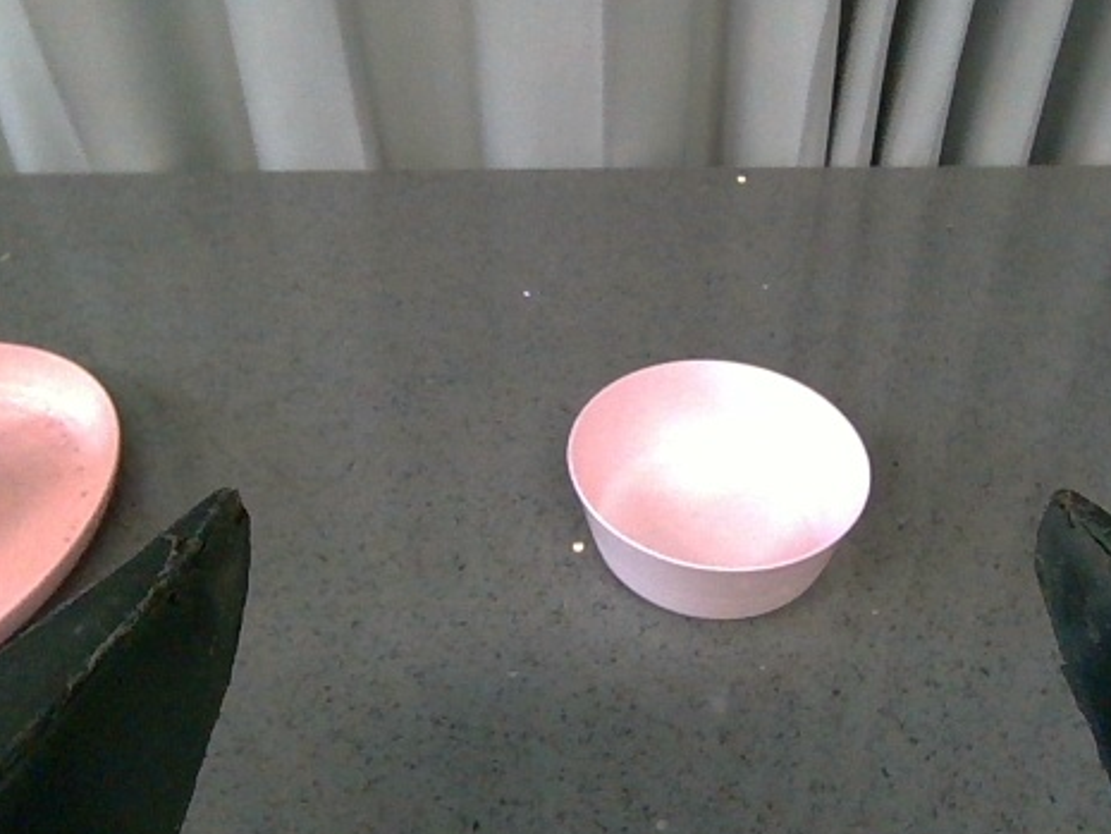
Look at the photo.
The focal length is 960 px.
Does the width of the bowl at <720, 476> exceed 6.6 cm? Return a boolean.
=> true
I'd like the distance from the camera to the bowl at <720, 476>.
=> 43.6 cm
